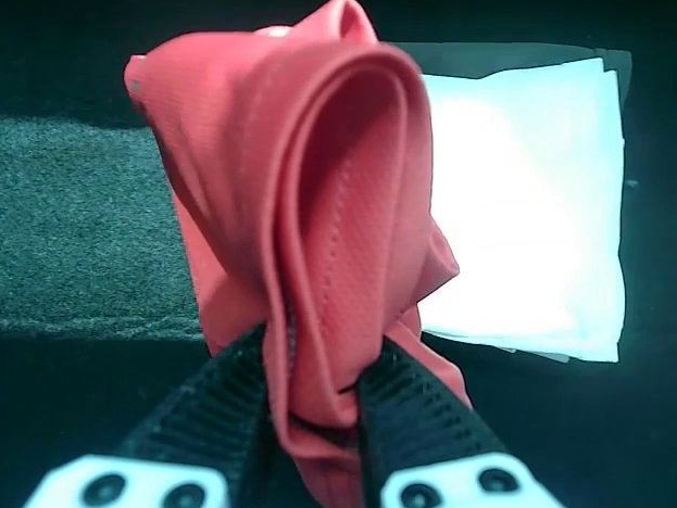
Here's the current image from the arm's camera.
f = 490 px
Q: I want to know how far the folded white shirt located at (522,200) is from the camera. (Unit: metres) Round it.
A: About 0.27 m from the camera.
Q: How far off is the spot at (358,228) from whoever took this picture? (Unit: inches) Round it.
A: 4 in or so.
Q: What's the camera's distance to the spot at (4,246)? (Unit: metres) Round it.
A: Around 0.25 m.
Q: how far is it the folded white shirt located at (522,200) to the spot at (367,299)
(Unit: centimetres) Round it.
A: Estimated: 20 cm.
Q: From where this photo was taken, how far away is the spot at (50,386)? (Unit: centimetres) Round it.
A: It's about 26 cm away.
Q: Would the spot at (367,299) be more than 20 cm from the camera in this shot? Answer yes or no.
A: No.
